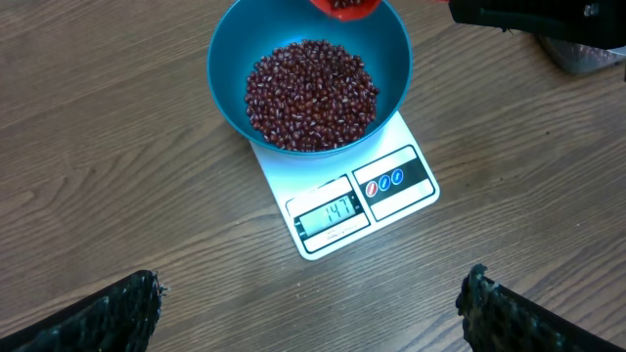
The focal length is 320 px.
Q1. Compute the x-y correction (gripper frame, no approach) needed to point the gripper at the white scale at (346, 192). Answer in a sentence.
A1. To center the white scale at (346, 192) on the tool axis, the gripper moves 3.2 centimeters right and 8.0 centimeters down.

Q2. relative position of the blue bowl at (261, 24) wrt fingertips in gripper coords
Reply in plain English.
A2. 5.0 centimeters left, 6.9 centimeters up and 26.6 centimeters forward to reach the blue bowl.

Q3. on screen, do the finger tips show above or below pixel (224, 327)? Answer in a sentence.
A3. In the picture, the finger tips are above pixel (224, 327).

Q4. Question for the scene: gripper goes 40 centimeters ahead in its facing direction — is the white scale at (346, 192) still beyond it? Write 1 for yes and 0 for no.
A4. 0

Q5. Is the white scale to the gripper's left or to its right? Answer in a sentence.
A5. That's right.

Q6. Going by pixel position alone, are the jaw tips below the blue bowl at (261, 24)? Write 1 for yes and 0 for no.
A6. 1.

